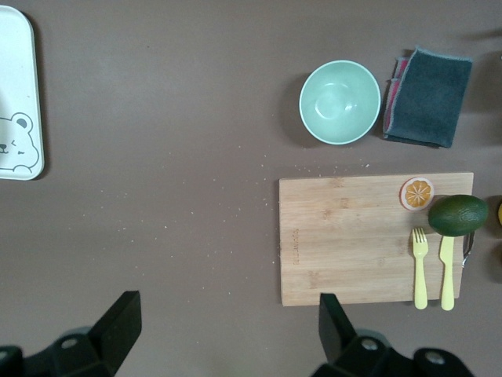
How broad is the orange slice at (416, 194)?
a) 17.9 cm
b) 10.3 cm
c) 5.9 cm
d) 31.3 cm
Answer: c)
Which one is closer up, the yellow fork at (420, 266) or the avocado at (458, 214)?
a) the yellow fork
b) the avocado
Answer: b)
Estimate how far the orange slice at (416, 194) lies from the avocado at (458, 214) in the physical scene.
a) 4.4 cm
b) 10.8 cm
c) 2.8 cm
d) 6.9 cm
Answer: d)
